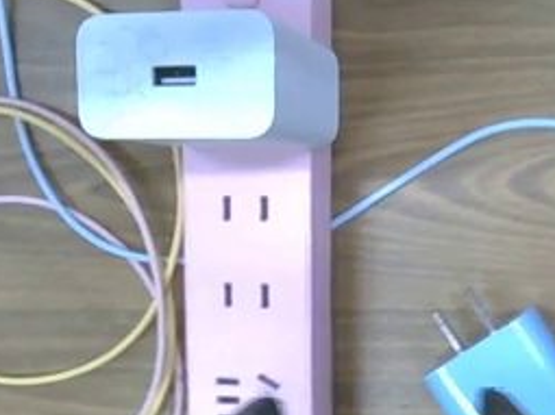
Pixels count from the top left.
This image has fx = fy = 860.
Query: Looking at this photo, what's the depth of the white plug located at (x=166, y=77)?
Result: Somewhere near 8.5 in.
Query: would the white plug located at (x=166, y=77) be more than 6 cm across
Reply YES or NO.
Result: NO
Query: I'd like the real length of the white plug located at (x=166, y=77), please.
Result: It's 2.8 in long.
